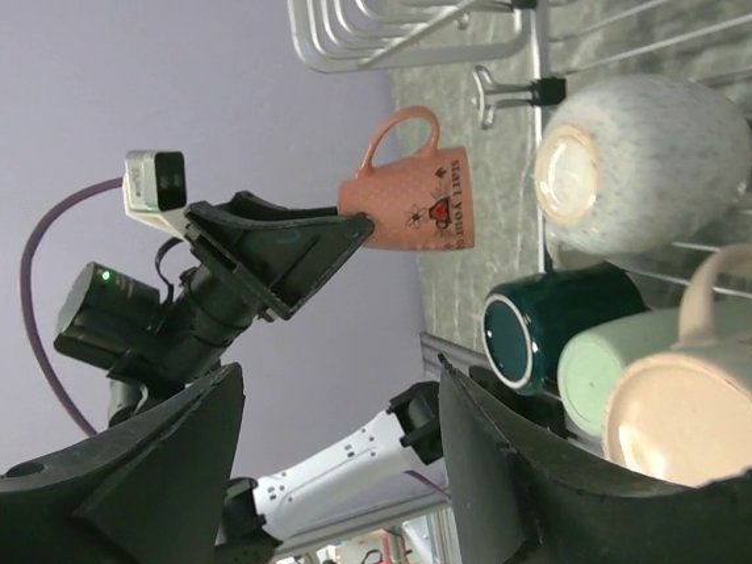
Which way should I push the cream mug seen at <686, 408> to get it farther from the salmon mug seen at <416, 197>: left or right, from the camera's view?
right
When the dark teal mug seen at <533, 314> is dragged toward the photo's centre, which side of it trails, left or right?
right
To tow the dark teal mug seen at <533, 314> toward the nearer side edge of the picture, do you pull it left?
no
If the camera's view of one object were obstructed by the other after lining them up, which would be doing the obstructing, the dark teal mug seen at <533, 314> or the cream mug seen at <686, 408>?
the cream mug
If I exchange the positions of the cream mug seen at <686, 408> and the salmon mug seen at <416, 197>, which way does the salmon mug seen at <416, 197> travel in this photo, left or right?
right
